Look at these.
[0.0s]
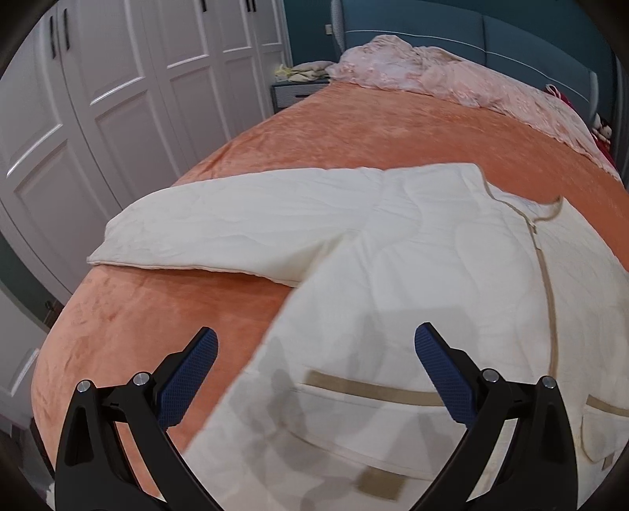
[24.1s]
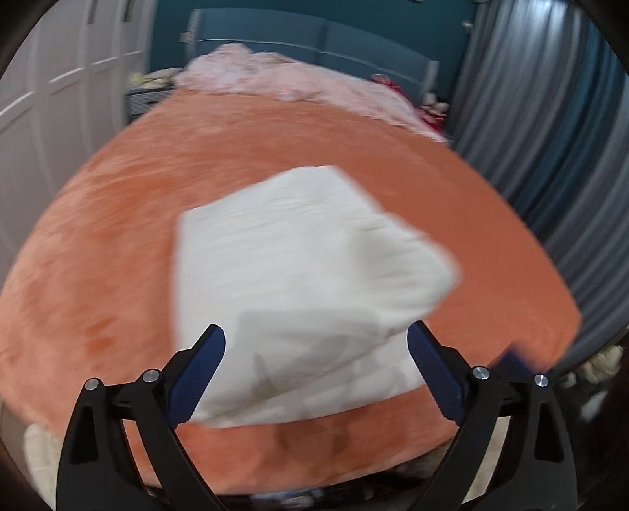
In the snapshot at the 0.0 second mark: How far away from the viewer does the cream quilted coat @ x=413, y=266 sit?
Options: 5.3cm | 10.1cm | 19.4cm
19.4cm
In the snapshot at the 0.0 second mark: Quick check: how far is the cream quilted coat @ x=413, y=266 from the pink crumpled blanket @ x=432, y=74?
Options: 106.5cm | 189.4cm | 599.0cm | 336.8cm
106.5cm
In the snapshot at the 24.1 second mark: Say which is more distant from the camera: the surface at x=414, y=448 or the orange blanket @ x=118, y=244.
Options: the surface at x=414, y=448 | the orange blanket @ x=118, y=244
the orange blanket @ x=118, y=244
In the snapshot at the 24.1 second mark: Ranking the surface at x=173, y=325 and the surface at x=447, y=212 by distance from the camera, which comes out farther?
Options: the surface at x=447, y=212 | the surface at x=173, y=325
the surface at x=447, y=212
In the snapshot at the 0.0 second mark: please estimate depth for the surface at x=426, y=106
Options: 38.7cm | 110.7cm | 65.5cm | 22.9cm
65.5cm
